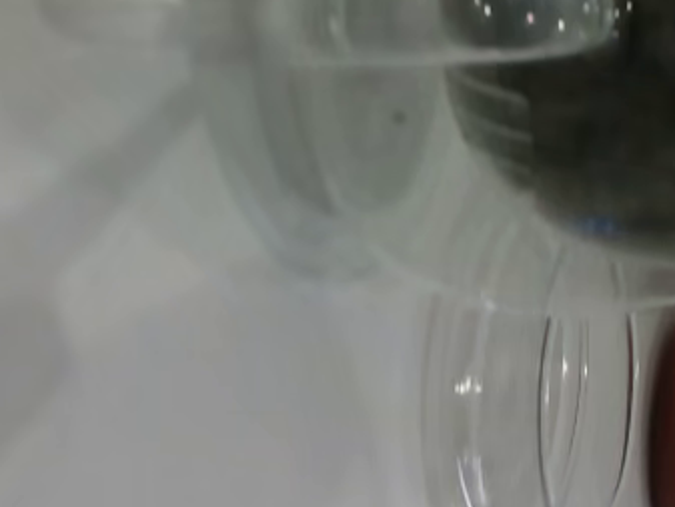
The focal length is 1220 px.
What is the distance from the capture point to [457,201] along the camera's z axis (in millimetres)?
270

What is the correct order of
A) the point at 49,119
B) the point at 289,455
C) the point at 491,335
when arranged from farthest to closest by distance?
the point at 491,335, the point at 289,455, the point at 49,119

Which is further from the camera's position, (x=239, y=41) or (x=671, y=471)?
(x=671, y=471)

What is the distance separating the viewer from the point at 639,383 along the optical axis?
16.59 inches

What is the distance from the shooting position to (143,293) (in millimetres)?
180

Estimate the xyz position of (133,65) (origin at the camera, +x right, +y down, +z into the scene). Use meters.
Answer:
(-0.029, -0.027, 0.174)

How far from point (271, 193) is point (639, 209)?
0.063 metres

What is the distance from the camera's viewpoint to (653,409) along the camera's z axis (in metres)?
0.434

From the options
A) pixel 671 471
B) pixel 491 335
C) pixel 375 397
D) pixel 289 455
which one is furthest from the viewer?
pixel 671 471

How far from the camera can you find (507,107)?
18.3 cm

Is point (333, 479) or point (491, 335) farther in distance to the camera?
point (491, 335)

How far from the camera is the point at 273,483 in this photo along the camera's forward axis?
0.216 m

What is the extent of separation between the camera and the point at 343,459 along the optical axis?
23.7cm

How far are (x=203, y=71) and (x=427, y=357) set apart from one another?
0.101 meters

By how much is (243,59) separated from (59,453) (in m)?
0.068

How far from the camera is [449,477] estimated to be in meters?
0.282

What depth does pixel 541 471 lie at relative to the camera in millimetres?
338

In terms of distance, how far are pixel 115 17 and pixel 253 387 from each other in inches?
2.70

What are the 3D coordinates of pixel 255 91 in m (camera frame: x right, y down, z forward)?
(-0.013, -0.027, 0.201)

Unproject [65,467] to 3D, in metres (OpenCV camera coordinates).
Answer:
(-0.036, 0.028, 0.169)

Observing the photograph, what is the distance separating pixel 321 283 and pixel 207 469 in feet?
0.141

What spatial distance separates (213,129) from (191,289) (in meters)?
0.025

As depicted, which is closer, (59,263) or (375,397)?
(59,263)
